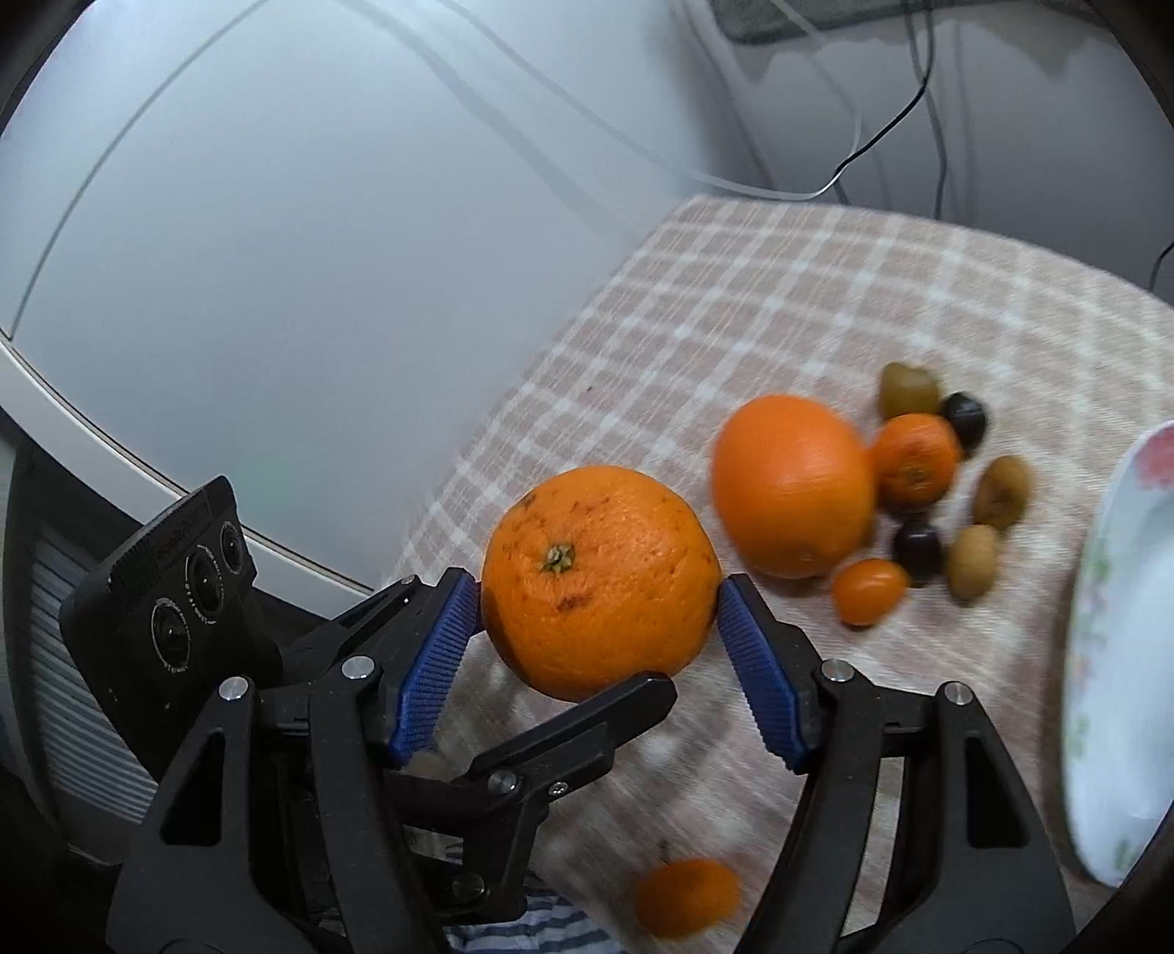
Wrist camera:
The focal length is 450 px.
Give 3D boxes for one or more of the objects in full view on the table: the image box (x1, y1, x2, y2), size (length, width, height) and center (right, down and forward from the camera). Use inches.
1. dark purple grape: [892, 517, 944, 586], [0.8, 0.7, 0.7], [4.8, 1.2, 5.2] in
2. large orange fruit: [711, 395, 875, 579], [2.4, 2.2, 2.1], [3.1, 0.4, 6.1] in

